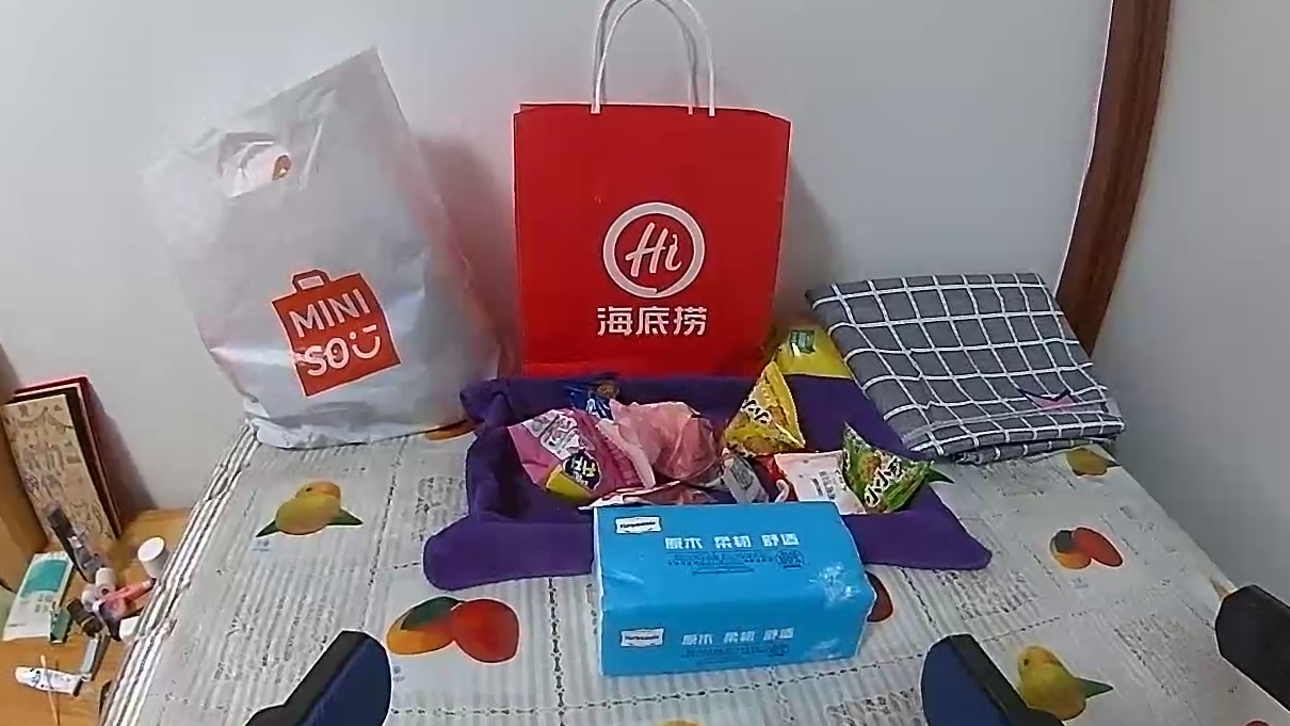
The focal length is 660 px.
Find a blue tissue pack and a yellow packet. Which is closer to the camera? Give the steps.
Blue tissue pack: at (723, 586), depth ≈ 34.4 cm
Yellow packet: at (764, 428), depth ≈ 50.0 cm
Compare the depths: 34.4 < 50.0
Closer to the camera: blue tissue pack
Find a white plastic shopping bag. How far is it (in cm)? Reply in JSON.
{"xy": [326, 278], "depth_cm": 44.7}
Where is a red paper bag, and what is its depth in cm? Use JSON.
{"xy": [646, 215], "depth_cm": 50.7}
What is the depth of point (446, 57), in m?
0.486
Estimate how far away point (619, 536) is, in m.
0.374
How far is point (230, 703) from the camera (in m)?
0.308
